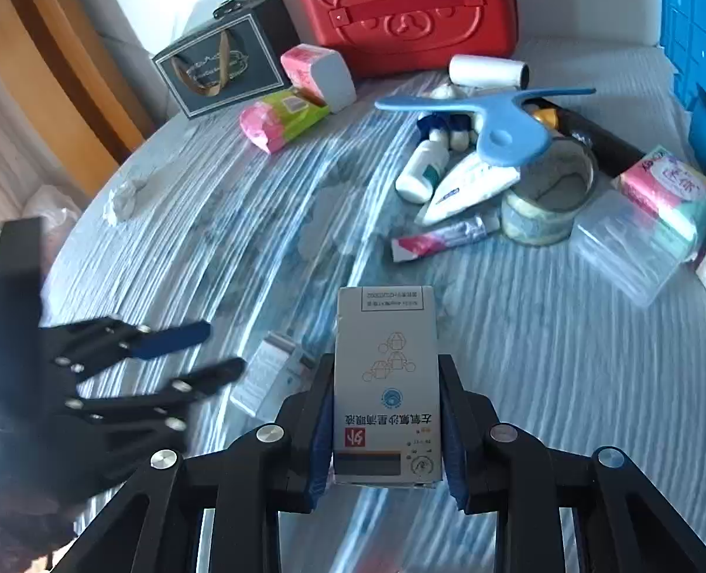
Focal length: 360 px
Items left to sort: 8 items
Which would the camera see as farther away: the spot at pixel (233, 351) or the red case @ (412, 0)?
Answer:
the red case @ (412, 0)
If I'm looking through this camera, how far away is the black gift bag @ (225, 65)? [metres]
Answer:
0.538 metres
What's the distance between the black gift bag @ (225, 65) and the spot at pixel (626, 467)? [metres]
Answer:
0.717 metres
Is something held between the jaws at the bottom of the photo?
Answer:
Yes, something is held there.
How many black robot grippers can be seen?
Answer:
There are two black robot grippers in view.
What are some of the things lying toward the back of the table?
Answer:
A red case, a dark gift bag, a roll of tape, a white bottle and colourful packets
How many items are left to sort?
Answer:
There are 8 items left to sort.
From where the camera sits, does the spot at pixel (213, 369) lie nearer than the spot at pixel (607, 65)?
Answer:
yes
